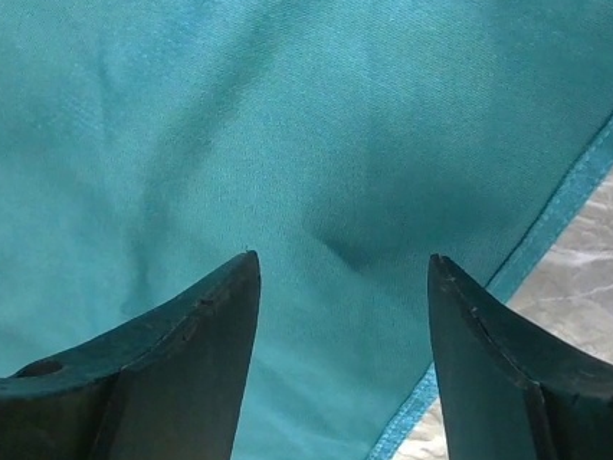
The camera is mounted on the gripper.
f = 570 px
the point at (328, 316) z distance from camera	7.5 inches
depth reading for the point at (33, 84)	6.6 inches
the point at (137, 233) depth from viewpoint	7.5 inches
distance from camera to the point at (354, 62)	5.5 inches
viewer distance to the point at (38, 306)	8.7 inches
